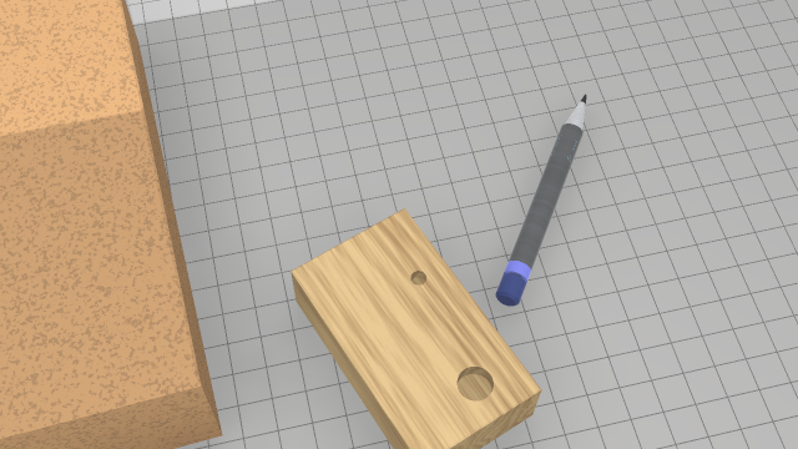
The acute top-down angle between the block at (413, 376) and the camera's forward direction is 34 deg.
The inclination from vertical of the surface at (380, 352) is 90 deg.
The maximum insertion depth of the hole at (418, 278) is 0.5cm.
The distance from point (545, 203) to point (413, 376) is 8.7cm.
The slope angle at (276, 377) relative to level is 0 deg.
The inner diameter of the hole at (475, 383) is 1.1cm.
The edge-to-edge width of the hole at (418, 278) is 0.5cm.
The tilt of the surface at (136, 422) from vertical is 0 deg.
